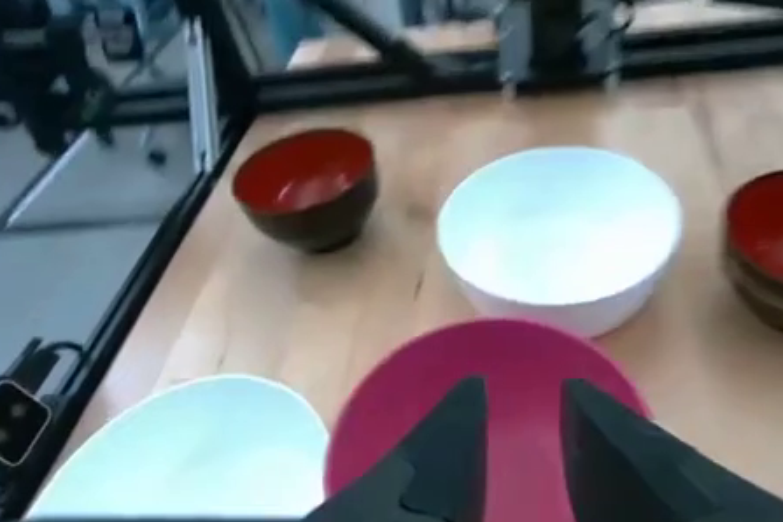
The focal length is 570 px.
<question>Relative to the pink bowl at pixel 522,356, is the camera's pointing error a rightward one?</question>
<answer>no</answer>
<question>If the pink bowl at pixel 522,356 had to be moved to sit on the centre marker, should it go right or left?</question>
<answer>left</answer>
